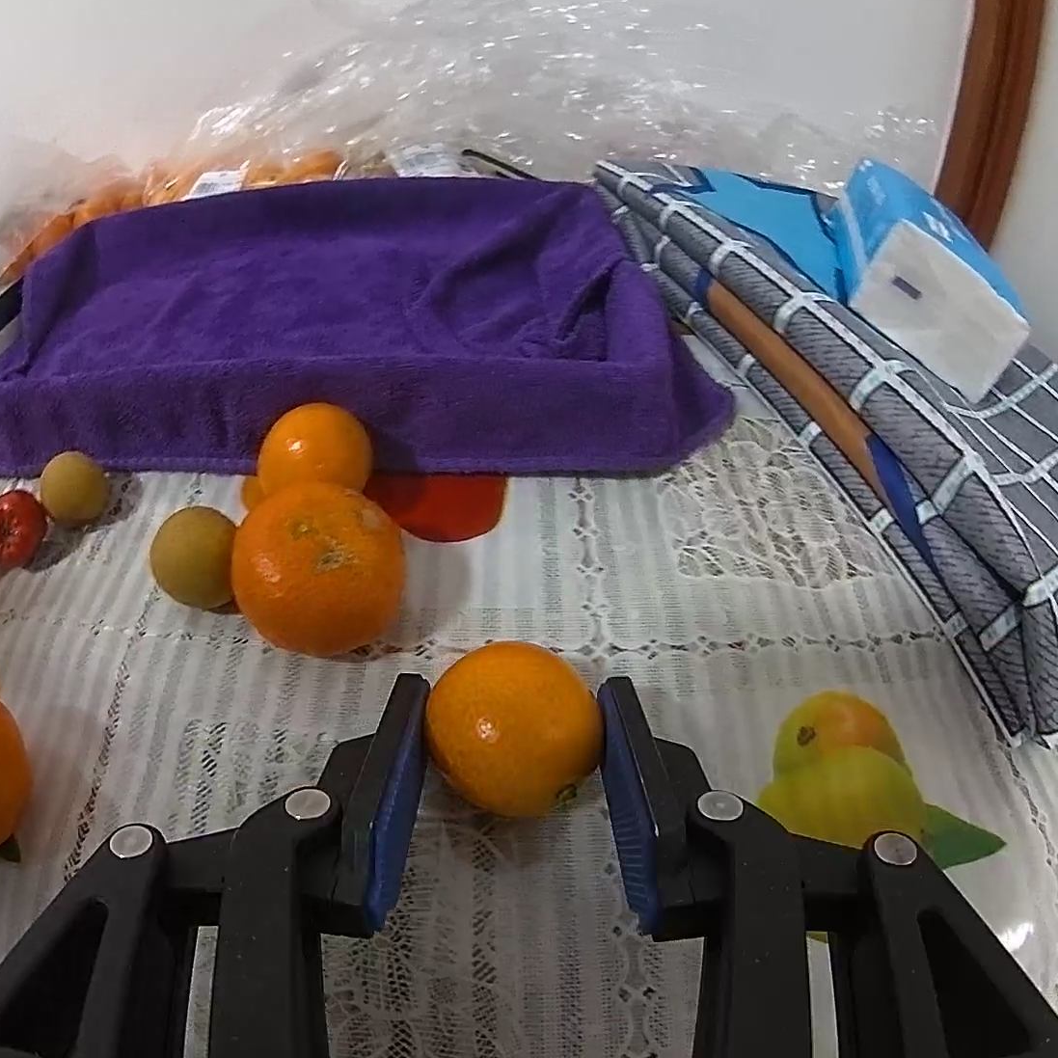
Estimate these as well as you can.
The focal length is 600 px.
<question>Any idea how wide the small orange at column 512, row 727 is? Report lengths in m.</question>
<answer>0.031 m</answer>
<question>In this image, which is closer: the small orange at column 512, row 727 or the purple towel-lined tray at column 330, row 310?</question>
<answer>The small orange</answer>
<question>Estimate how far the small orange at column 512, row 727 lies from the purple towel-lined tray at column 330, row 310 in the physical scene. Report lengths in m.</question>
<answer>0.211 m</answer>
